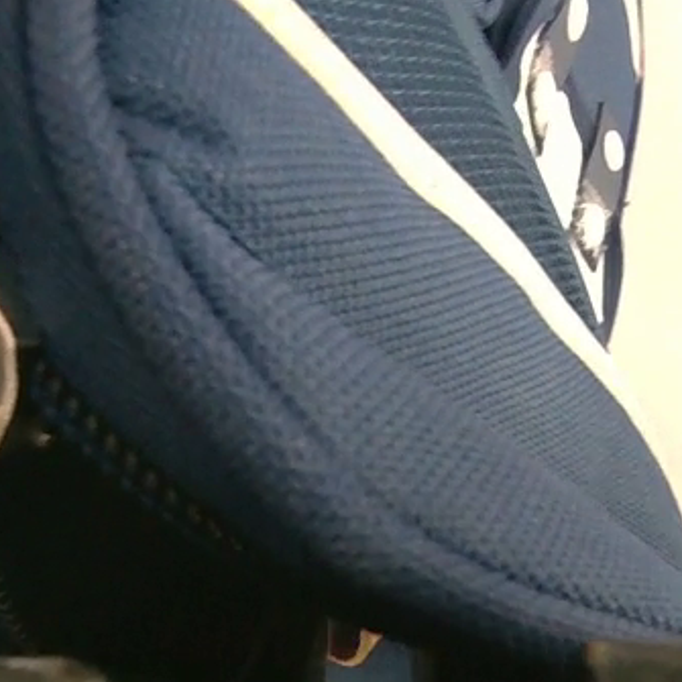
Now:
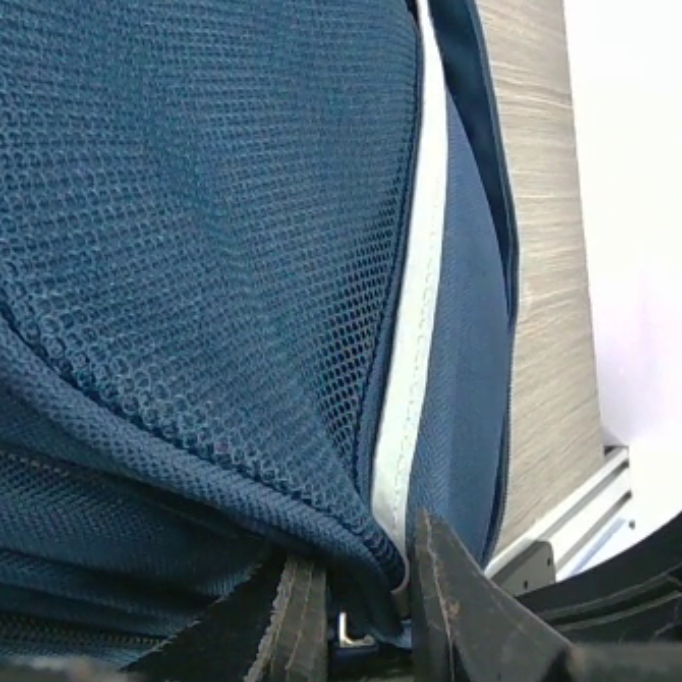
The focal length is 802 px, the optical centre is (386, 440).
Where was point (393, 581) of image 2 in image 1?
moved
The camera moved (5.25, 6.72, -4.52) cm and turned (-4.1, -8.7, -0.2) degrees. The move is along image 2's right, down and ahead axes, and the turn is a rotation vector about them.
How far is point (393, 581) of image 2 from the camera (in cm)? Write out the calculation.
Same point in image 1: it moved, so can't triangulate
Depth by eye ≈ 14.1 cm
